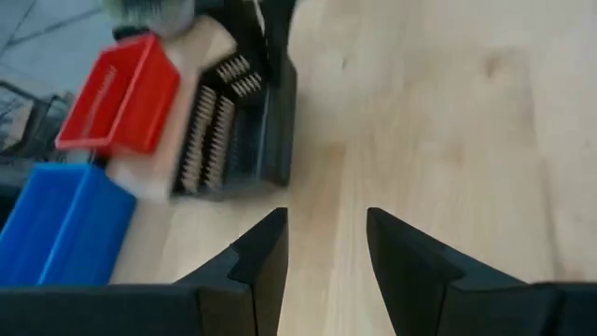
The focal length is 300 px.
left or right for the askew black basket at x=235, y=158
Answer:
My answer: left.
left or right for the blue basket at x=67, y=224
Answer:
My answer: left.
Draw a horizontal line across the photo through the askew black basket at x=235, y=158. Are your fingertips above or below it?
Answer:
The fingertips appear below the askew black basket at x=235, y=158 in the photo.
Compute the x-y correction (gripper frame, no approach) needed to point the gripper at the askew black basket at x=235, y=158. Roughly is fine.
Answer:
Go 8 centimetres left and 4 centimetres down.
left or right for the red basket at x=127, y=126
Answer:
My answer: left.
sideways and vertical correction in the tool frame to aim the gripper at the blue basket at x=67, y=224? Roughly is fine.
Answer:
Go 23 centimetres left and 9 centimetres down.
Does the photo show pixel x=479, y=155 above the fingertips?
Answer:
Yes.
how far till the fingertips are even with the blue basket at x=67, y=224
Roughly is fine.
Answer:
15 centimetres ahead.
